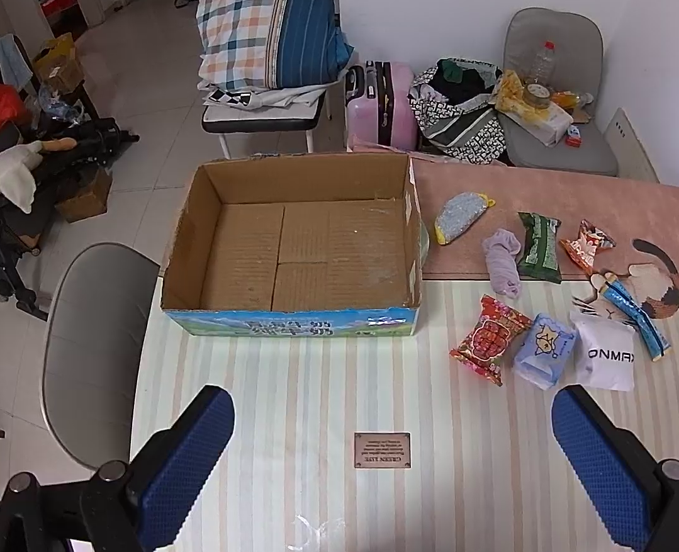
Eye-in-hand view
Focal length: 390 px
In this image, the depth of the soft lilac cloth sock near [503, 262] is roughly 55.1cm.
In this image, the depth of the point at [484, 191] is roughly 66.0cm.
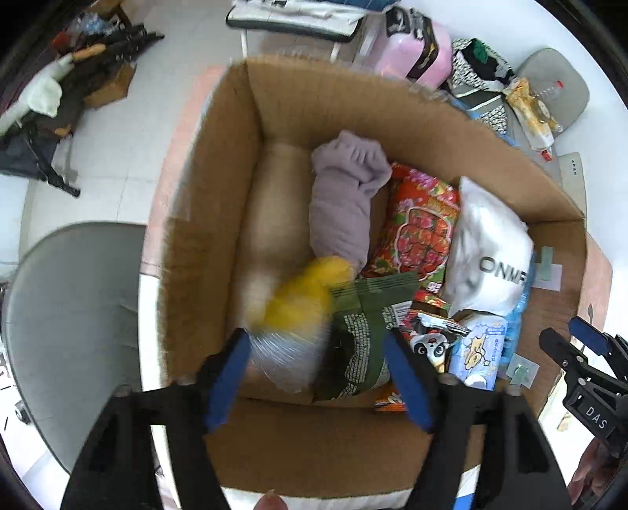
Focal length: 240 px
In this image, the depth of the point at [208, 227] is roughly 12.6cm.
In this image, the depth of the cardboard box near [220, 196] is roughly 13.2cm.
